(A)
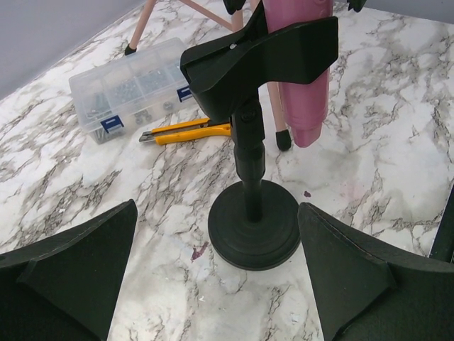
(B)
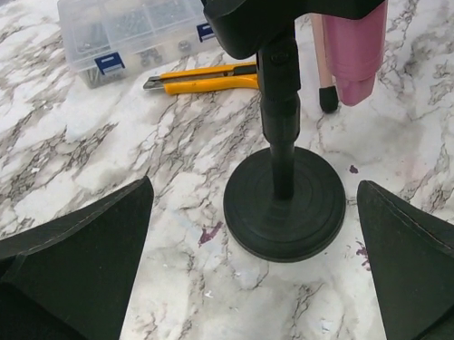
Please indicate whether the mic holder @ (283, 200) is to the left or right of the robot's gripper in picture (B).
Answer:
right
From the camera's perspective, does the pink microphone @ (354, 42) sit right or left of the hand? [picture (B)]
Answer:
right
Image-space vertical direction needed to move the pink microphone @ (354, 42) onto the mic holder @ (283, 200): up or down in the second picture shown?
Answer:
down
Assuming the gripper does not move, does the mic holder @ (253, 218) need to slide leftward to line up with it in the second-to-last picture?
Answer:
yes
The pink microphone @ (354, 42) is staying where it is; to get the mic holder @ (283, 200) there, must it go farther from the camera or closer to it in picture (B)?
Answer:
closer
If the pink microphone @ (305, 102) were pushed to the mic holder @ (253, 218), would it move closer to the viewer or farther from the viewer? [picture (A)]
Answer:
farther
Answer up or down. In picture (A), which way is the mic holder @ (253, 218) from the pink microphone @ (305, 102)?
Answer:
down
